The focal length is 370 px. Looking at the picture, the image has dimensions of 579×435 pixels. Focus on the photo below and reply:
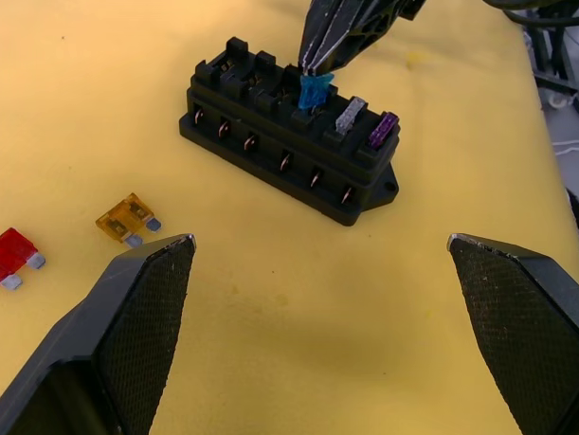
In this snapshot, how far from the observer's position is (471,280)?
93 millimetres

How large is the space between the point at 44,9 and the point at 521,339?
0.961ft

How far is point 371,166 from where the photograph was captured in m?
0.148

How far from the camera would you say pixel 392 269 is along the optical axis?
0.159 meters

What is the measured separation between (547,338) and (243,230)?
117 mm

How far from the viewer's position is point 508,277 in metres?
0.077

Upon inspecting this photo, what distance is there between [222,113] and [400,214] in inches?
3.69

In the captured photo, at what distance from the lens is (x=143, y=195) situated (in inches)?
6.44

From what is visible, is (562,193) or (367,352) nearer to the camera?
(367,352)

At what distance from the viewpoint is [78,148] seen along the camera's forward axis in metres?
0.173

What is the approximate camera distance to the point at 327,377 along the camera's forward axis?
13.1cm

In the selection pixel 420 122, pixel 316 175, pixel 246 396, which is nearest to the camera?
pixel 246 396

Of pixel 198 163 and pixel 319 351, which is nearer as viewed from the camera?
pixel 319 351

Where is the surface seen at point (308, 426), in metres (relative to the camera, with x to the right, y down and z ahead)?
(0.006, 0.069, 0.122)

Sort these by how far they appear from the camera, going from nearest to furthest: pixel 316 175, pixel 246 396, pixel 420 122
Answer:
pixel 246 396 < pixel 316 175 < pixel 420 122

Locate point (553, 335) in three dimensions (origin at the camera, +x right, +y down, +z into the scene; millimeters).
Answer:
(46, 20, 64)

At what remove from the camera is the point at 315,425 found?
4.81 inches

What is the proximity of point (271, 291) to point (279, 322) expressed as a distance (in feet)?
0.042

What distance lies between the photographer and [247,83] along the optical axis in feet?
0.532

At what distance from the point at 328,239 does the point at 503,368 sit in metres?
0.092

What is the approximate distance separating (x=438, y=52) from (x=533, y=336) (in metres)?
0.237

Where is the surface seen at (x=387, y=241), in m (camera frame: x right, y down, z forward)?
(0.043, 0.010, 0.167)
